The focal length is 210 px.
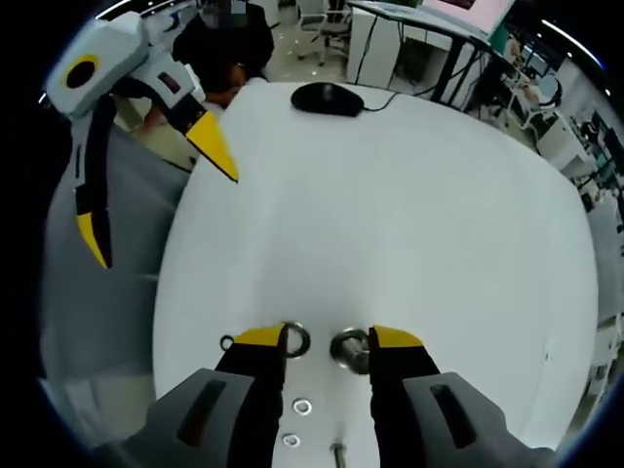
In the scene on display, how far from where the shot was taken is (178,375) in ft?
0.490

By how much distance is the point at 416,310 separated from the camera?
177mm

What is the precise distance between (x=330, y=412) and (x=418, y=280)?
6.20 inches

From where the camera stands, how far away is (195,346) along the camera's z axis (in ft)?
0.536

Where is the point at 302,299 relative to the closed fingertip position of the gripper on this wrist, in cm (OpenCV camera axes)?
(-1.9, -0.6, 5.7)

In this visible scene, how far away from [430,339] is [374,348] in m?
0.132

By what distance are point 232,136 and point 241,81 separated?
0.679 meters

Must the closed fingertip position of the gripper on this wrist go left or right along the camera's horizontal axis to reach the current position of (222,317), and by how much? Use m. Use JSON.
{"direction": "left", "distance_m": 0.097}

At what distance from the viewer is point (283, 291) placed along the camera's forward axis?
0.607 ft

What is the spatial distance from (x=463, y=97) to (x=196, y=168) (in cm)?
197.8

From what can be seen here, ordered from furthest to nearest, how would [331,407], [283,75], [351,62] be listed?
[283,75], [351,62], [331,407]

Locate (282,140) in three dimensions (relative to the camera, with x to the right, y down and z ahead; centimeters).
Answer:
(-4.8, -12.8, 24.8)

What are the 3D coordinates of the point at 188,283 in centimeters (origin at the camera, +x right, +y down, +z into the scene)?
(-13.9, 4.7, 18.6)

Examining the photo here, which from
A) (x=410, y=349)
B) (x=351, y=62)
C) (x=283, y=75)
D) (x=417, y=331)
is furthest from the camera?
(x=283, y=75)

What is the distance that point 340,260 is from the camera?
0.195m

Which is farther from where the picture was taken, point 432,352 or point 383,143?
point 383,143

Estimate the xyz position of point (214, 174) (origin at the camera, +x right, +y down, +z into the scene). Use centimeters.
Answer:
(-13.4, -8.3, 23.2)

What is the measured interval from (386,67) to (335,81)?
0.494m

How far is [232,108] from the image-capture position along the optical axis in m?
0.281

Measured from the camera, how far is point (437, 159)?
241mm

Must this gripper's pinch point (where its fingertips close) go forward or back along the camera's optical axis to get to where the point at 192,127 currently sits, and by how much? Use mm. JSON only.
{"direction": "back", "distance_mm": 27}

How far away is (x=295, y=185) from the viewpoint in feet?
0.731

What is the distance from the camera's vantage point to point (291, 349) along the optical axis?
16.7 centimetres

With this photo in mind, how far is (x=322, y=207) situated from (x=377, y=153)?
0.107 meters

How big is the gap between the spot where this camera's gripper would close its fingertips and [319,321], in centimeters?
5.2

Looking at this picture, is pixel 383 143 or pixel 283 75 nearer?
pixel 383 143

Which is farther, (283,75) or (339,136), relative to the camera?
(283,75)
